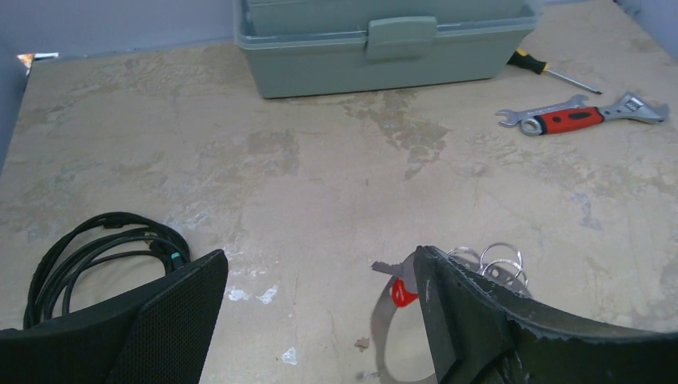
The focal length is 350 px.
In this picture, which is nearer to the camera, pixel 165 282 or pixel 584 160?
pixel 165 282

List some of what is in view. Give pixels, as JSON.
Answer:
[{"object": "red-tagged key", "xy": [402, 292]}]

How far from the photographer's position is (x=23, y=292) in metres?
0.384

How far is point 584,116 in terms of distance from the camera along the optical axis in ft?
1.743

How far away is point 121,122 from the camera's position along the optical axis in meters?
0.510

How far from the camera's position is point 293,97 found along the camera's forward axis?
0.545m

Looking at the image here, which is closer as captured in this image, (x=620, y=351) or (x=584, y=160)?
(x=620, y=351)

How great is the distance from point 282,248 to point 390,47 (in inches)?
11.73

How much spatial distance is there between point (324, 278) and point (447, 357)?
0.991ft

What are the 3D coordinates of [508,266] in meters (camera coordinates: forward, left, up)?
(0.422, -0.204, -0.090)

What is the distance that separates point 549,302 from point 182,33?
692mm

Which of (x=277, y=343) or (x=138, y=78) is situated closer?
(x=277, y=343)

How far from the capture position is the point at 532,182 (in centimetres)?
48.4

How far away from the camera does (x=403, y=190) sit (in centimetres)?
46.9

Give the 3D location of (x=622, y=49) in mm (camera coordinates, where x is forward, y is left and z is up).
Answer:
(639, -523, 270)

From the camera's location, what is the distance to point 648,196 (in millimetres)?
480

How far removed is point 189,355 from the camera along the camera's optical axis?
0.108 metres

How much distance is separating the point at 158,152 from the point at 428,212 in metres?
0.383
